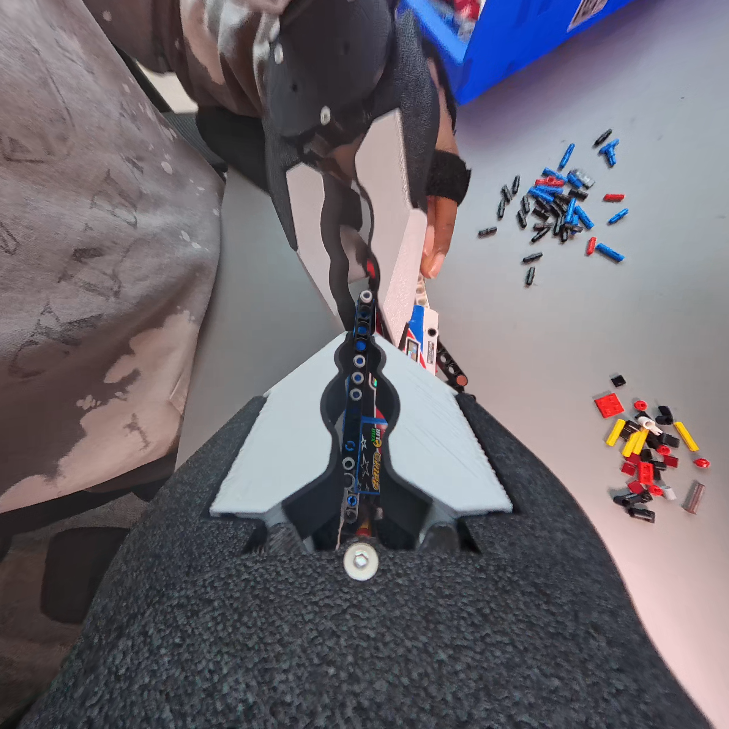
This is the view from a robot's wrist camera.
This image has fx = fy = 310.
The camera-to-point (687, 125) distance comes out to 28.3 cm.
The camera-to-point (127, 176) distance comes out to 24.3 cm.
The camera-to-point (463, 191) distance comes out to 16.1 cm.
